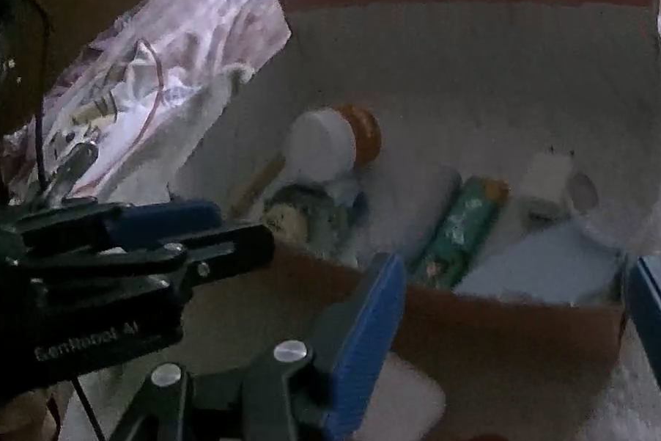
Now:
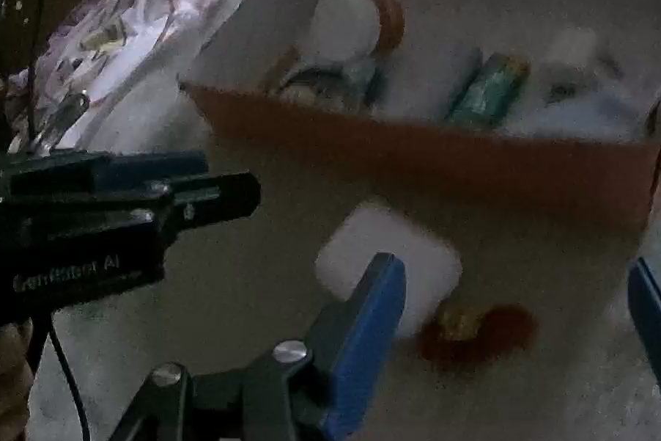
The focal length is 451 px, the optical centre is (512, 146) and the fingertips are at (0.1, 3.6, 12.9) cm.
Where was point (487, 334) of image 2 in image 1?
out of view
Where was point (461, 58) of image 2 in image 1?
[440, 177]
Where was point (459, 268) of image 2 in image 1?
[442, 402]
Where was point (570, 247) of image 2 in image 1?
[545, 379]
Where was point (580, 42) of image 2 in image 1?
[555, 169]
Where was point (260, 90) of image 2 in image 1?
[248, 199]
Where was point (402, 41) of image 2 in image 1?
[381, 155]
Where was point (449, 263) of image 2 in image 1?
[434, 397]
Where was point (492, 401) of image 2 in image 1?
out of view
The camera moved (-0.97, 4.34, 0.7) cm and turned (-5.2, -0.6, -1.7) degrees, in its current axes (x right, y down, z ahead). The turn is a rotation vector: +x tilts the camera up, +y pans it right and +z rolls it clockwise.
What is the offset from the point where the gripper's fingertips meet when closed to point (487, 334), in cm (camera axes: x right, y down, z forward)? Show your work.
Match in image 1: out of view, so can't triangulate
Depth by eye ≈ 15.0 cm
Right of the camera ≈ -0.9 cm
Down from the camera ≈ 6.6 cm
Offset = (right, down, depth) - fingertips = (-0.9, 6.6, 15.0) - (0.1, 3.6, 12.9) = (-1.0, 3.0, 2.1) cm
Would closing now pinch that exact spot? no
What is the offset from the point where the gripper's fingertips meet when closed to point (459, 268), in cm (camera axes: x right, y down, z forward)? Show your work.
Match in image 1: (442, 402)
Lens distortion: too large to triangulate
Depth by eye ≈ 16.6 cm
Right of the camera = (x - centre x) * depth / focal length = (459 - 512) * 16.6 / 451 = -2.0 cm
Down from the camera = (y - centre y) * depth / focal length = (268 - 146) * 16.6 / 451 = 4.5 cm
Offset = (right, down, depth) - fingertips = (-2.0, 4.5, 16.6) - (0.1, 3.6, 12.9) = (-2.1, 0.9, 3.7) cm
Would closing now pinch that exact spot? no
